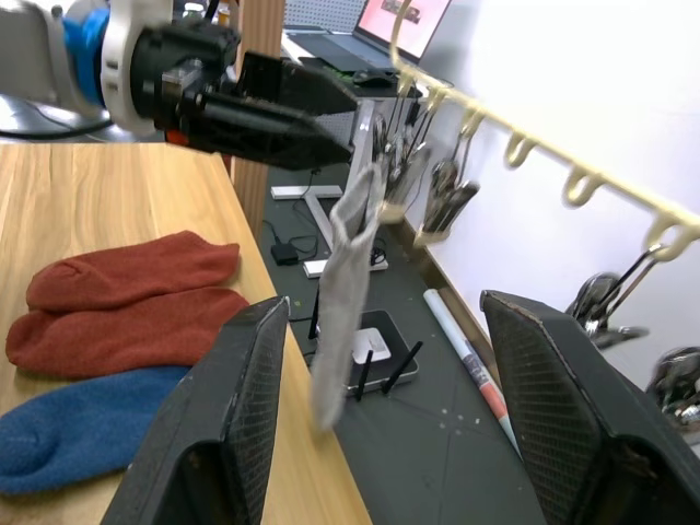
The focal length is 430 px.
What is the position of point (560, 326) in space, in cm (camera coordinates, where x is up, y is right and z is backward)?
(-1.1, 3.7, -7.5)

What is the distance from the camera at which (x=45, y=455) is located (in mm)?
276

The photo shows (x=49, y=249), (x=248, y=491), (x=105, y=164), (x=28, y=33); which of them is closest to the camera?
(x=248, y=491)

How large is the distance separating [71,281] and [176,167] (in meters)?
0.277

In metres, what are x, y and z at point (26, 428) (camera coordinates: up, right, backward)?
(-0.111, -0.217, -0.283)

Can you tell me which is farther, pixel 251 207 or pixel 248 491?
pixel 251 207

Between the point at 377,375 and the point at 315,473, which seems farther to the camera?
the point at 377,375

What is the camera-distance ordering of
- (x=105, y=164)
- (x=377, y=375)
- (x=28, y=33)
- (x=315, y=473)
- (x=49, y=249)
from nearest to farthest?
(x=28, y=33) < (x=315, y=473) < (x=49, y=249) < (x=105, y=164) < (x=377, y=375)

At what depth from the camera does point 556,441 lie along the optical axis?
6.9cm

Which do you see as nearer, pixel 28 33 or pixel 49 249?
pixel 28 33

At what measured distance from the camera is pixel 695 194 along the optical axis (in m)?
0.754

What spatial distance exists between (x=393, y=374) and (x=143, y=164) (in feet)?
2.451

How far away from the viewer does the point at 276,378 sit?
0.287ft

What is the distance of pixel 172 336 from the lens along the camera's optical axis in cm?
37.3

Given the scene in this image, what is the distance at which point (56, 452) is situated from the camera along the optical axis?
0.925 ft

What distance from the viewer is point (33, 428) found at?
0.935 feet

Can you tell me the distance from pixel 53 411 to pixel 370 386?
33.79 inches

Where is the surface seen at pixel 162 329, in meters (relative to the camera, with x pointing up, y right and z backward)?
(-0.059, -0.166, -0.377)

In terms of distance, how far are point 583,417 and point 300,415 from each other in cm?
32.5

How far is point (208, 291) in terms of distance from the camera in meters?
0.417

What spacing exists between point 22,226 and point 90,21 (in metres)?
0.364

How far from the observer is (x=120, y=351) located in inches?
13.97

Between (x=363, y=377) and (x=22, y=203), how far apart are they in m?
0.767
